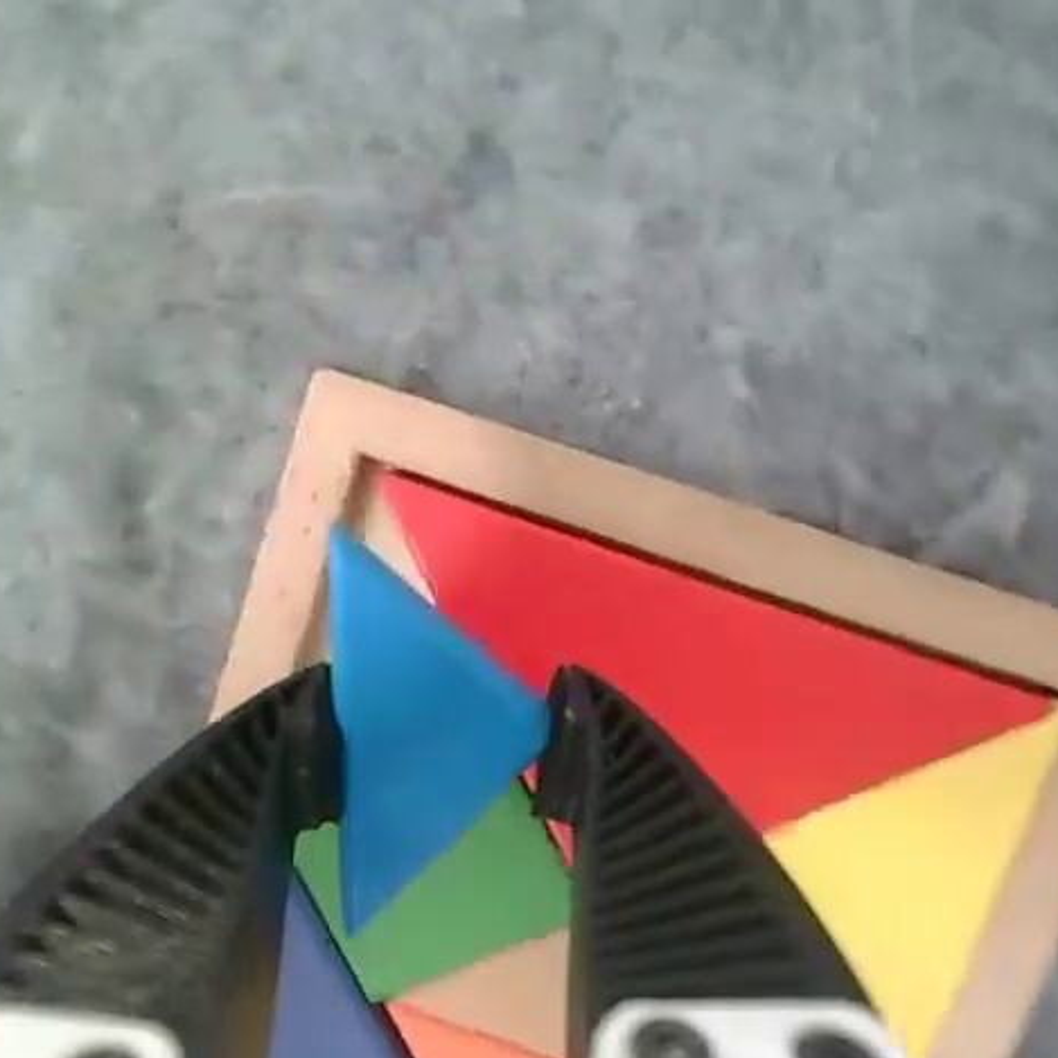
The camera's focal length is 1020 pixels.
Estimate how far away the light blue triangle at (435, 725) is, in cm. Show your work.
Real size ≈ 2.4 cm
Edges: (341, 729), (546, 722)
Size in the image = √((546 − 341)² + (729 − 722)²) = 205 px
Depth = focal length × real size ÷ size in the image = 1020 × 2.4 ÷ 205 = 11.9 cm
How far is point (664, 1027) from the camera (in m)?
0.077
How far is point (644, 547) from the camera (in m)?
0.141
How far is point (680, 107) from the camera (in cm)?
14.3
